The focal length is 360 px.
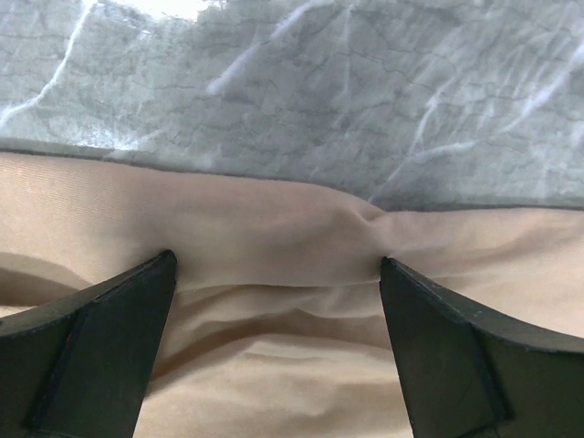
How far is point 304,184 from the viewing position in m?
0.146

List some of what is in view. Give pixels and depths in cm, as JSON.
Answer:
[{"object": "tan t-shirt", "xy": [274, 365], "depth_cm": 18.4}]

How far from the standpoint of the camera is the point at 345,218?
0.149 metres

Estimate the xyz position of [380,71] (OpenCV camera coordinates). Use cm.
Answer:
(3.3, -5.6, 13.2)

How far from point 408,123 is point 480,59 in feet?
0.114

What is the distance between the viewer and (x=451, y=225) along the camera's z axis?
0.161 meters

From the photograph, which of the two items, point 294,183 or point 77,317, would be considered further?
point 294,183

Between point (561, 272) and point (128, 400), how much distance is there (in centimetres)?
20.2

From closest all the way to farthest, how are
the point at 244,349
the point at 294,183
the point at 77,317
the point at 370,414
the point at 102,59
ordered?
the point at 77,317
the point at 102,59
the point at 294,183
the point at 244,349
the point at 370,414

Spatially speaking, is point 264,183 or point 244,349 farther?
point 244,349

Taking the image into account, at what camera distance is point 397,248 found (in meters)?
0.159

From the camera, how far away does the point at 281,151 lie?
0.460ft

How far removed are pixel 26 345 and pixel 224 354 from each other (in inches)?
4.40

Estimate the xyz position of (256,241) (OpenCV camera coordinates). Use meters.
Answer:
(-0.014, 0.008, 0.147)

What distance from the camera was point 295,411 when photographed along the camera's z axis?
198mm

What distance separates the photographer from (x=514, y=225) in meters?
0.165

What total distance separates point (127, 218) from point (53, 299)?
4.9cm

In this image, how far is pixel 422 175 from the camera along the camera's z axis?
152mm
